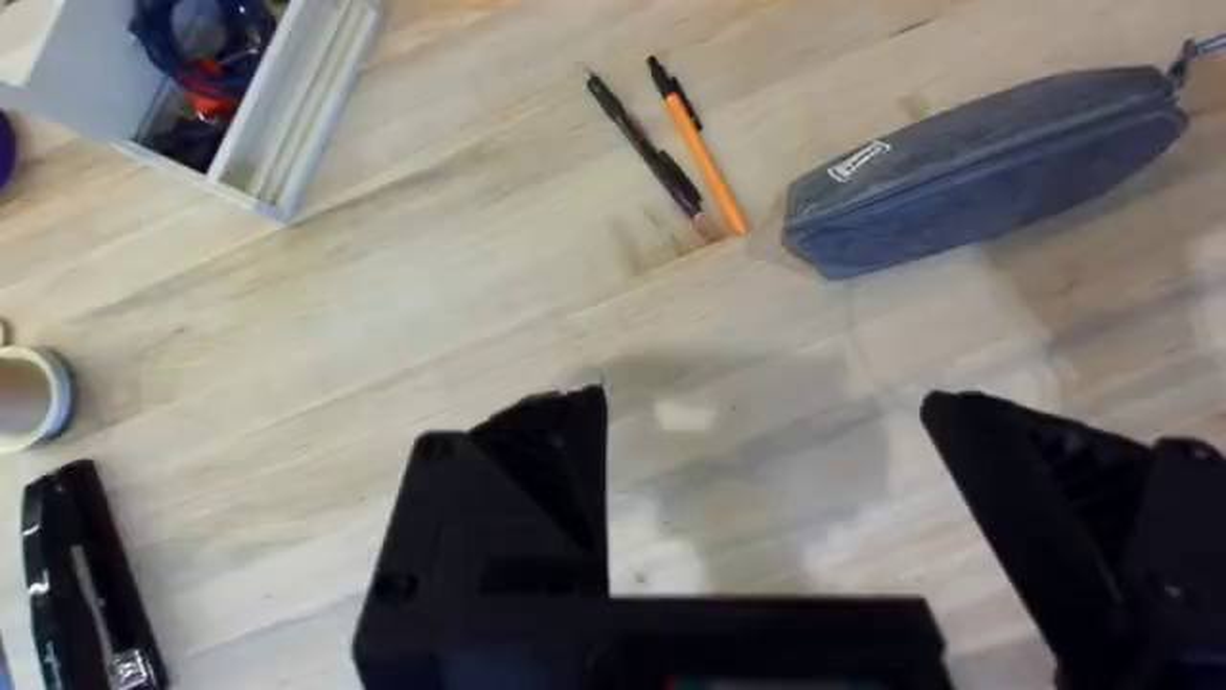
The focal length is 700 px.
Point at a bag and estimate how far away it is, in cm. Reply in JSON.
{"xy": [987, 163], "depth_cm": 39.1}
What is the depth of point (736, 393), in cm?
48.7
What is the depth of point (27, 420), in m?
0.512
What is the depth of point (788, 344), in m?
0.486
